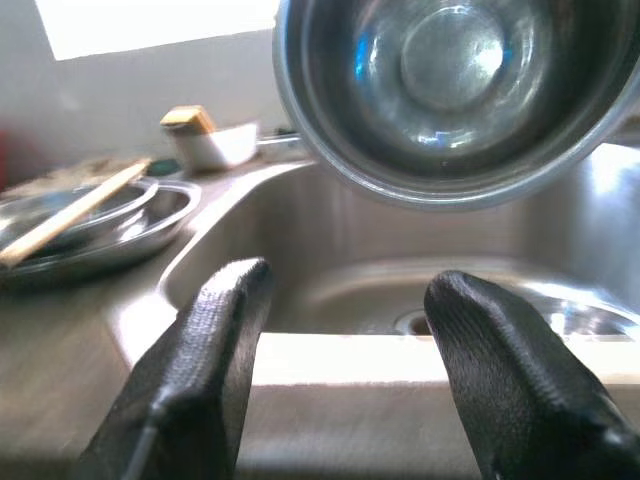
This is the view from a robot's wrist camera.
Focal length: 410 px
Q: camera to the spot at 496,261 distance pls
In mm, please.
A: 608 mm
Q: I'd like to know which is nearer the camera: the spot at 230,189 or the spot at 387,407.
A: the spot at 387,407
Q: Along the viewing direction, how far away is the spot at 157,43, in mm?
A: 665 mm
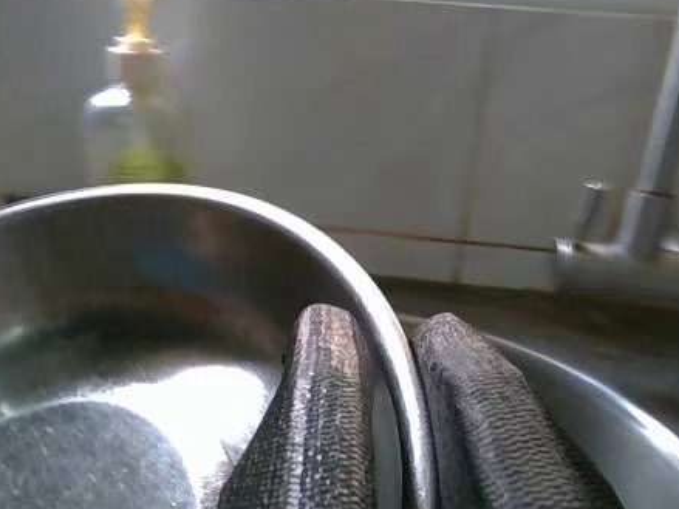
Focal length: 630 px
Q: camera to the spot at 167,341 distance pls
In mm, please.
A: 171 mm
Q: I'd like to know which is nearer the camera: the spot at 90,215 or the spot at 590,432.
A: the spot at 90,215
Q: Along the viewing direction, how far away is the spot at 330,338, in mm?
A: 87 mm
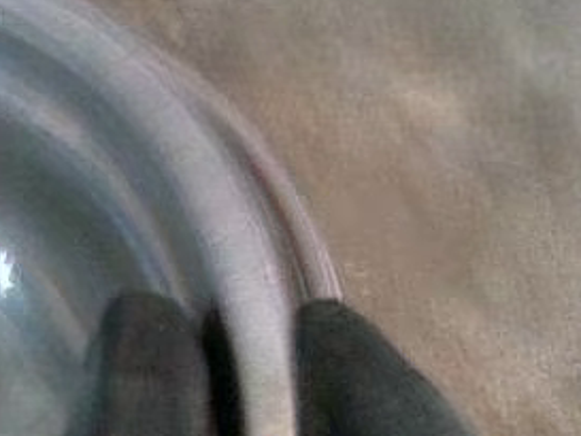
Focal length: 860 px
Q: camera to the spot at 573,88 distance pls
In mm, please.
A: 191 mm
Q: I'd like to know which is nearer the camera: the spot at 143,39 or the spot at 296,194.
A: the spot at 296,194
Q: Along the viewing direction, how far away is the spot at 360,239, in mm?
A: 170 mm
